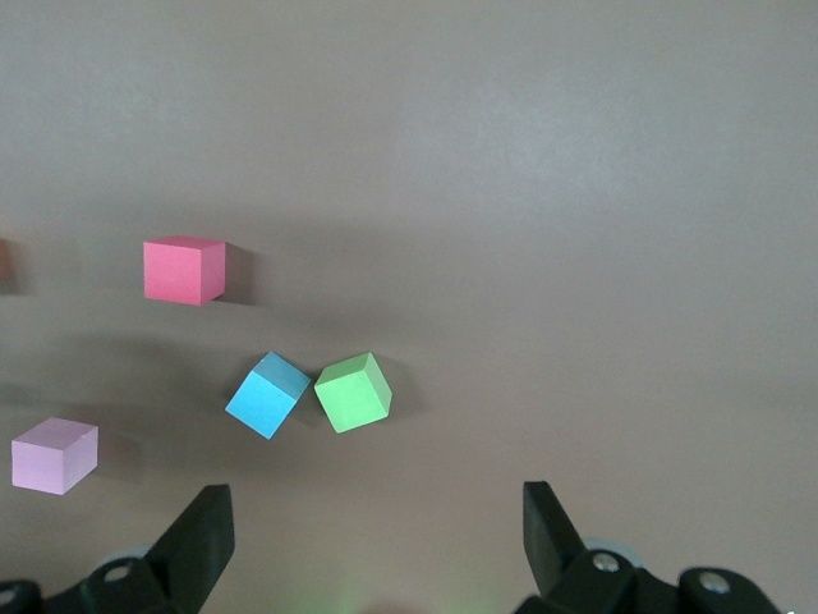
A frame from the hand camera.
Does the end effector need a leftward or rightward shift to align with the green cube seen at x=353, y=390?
I'd say left.
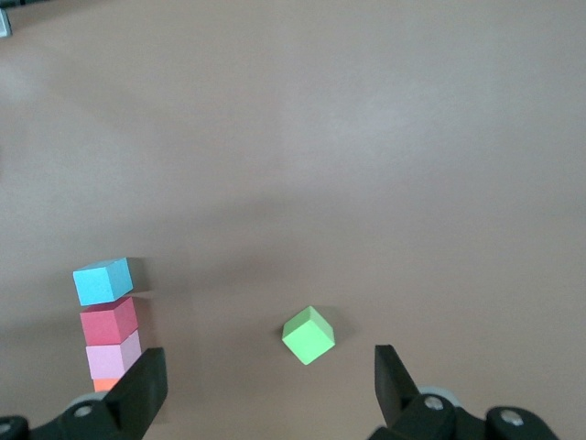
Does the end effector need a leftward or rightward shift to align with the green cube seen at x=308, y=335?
I'd say right.
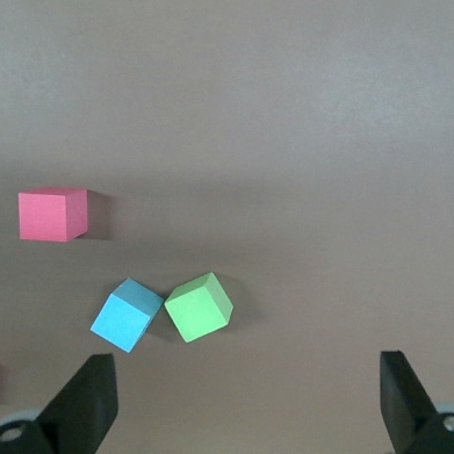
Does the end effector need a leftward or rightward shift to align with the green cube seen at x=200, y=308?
I'd say left.
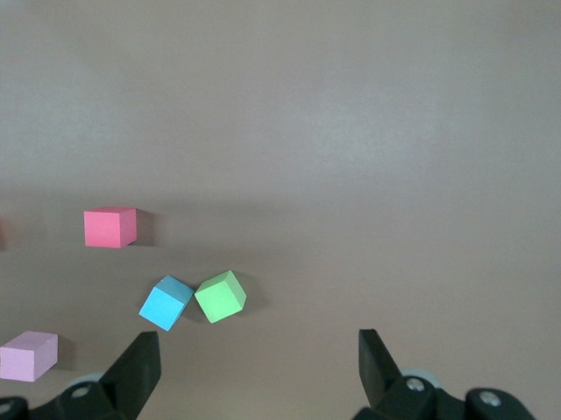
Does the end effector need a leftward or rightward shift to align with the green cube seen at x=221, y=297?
I'd say left.
